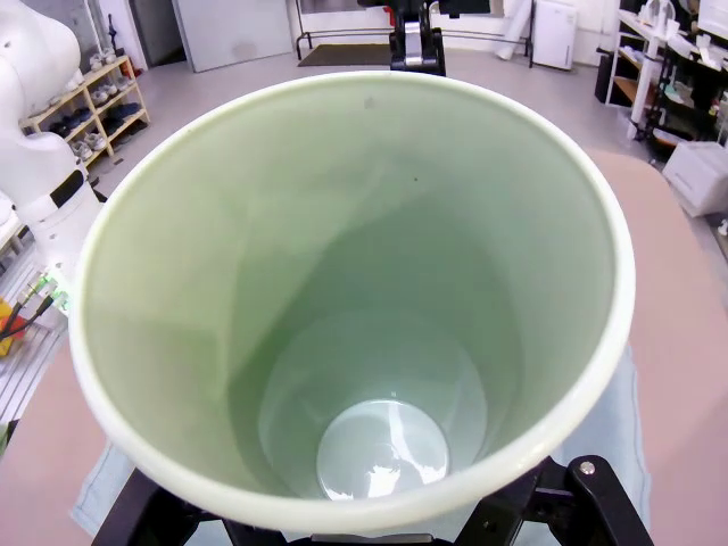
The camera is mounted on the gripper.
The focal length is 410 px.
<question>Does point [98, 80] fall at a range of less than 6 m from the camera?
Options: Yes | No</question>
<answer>Yes</answer>
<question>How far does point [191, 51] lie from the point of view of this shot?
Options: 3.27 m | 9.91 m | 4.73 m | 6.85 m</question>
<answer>3.27 m</answer>
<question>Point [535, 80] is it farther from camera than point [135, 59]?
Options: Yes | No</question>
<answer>No</answer>
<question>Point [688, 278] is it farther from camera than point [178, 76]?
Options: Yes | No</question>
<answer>No</answer>
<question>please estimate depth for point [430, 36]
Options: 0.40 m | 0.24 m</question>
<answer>0.24 m</answer>
